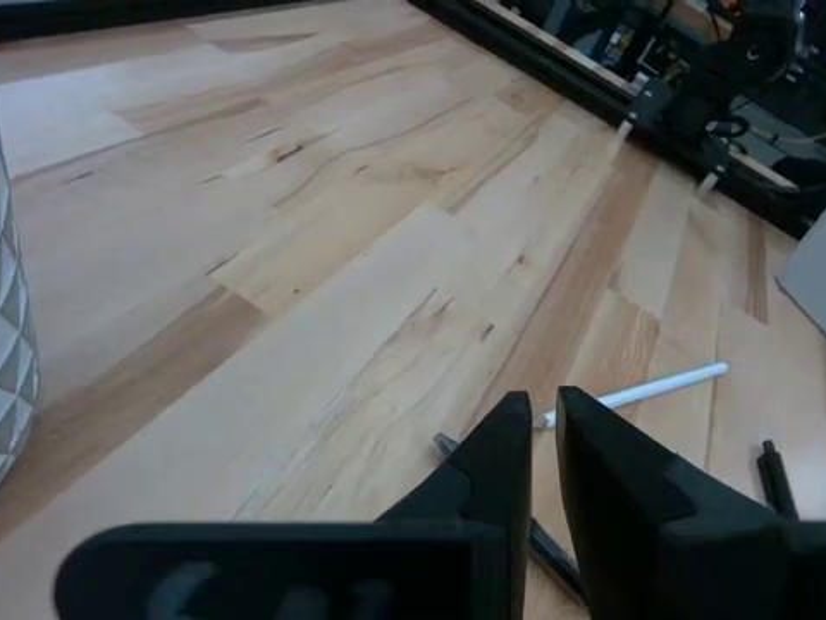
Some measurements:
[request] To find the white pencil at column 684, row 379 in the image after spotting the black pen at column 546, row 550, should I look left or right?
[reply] right
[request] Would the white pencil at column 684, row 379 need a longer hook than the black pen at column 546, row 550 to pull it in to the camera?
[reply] yes
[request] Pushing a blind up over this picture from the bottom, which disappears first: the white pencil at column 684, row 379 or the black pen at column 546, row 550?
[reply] the black pen
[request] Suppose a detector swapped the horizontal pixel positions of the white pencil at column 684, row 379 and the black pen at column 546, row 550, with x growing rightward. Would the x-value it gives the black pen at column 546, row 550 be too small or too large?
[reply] too large
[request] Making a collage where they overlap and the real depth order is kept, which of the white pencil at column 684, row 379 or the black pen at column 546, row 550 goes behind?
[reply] the white pencil
